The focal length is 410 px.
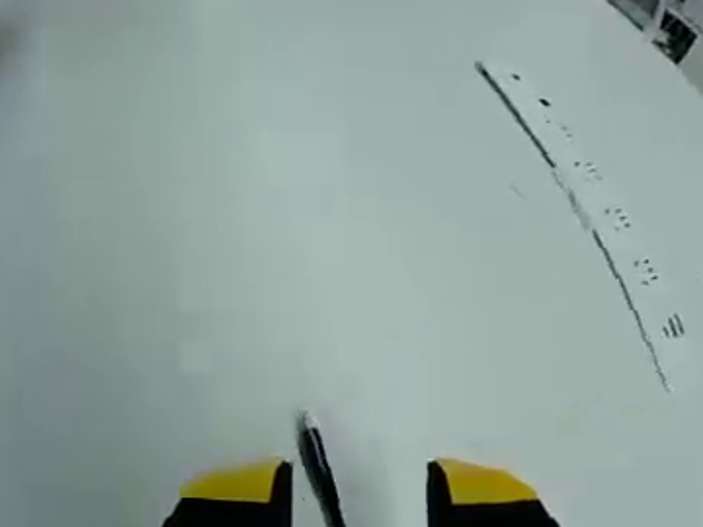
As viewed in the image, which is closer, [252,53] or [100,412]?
[100,412]

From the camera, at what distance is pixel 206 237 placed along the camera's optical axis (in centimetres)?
19.1

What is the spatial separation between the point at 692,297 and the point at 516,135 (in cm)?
19.2

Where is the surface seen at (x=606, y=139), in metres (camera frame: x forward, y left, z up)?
(0.317, -0.234, 0.118)

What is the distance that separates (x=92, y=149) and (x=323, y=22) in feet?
0.727

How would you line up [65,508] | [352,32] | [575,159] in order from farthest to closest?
[352,32]
[575,159]
[65,508]

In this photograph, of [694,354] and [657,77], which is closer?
[694,354]

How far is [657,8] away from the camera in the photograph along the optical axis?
1.406 m

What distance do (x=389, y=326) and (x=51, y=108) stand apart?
0.270 metres

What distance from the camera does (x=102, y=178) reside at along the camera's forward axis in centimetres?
19.7

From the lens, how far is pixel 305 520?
13.7 cm

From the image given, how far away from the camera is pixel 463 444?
0.537 feet

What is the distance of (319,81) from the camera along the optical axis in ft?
0.881

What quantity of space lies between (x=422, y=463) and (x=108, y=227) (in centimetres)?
18.7

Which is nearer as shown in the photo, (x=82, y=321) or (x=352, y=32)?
(x=82, y=321)

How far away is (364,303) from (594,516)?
0.537 ft

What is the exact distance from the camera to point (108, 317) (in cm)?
16.2

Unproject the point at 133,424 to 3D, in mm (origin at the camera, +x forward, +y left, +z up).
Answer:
(142, 89, -65)

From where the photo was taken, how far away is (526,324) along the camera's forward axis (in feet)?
0.656

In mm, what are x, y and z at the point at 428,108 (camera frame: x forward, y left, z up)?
(275, -54, 111)

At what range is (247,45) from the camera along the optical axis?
280mm

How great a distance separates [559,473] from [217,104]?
11.25 inches

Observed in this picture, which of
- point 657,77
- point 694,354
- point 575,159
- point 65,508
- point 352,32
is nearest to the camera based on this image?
point 65,508
